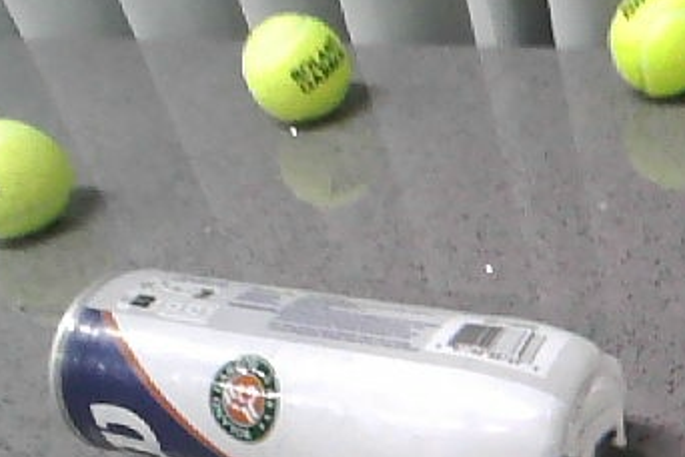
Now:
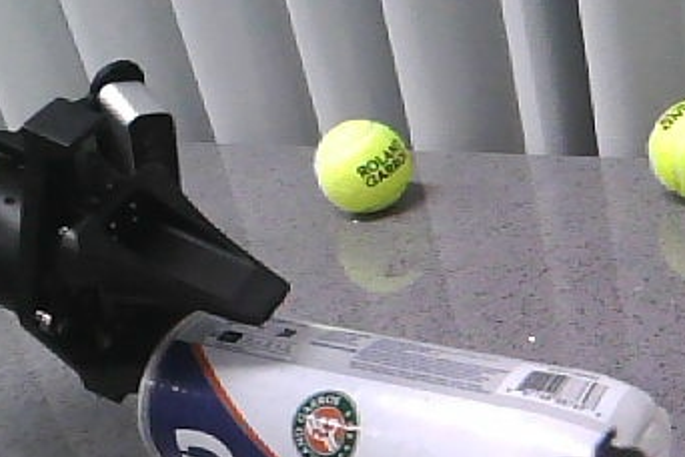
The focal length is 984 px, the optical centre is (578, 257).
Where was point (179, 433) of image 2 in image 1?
[95, 409]
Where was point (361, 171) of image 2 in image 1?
[294, 75]
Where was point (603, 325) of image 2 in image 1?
[566, 249]
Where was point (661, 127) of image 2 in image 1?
[623, 15]
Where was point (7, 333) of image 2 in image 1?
out of view
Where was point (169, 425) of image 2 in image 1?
[84, 401]
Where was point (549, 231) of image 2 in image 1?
[505, 138]
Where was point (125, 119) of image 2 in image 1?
moved
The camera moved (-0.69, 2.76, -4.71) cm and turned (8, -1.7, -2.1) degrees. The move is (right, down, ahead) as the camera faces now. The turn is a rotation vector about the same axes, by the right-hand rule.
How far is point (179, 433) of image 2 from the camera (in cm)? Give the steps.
In image 1: (95, 409)
Lens distortion: small
Corrected for the turn = (95, 409) rotated by (-8, 1.7, 2.1) degrees = (109, 533)
Parallax in y = 533 - 433 = 100 px
Pixels from centre = 533 - 257 = 276 px
Depth = (focal length * move down - pixels from centre * move ahead) / parallax = (984 * 2.76 - 276 * (-4.71)) / 100 = (2715.84 - (-1299.96)) / 100 = 4015.8 / 100 = 40.2 cm
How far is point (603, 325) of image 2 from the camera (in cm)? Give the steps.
In image 1: (566, 249)
Lens distortion: small
Corrected for the turn = (566, 249) rotated by (-8, 1.7, 2.1) degrees = (593, 387)
Parallax in y = 387 - 325 = 62 px
Pixels from centre = 387 - 257 = 130 px
Depth = (focal length * move down - pixels from centre * move ahead) / parallax = (984 * 2.76 - 130 * (-4.71)) / 62 = (2715.84 - (-612.3)) / 62 = 3328.14 / 62 = 53.7 cm
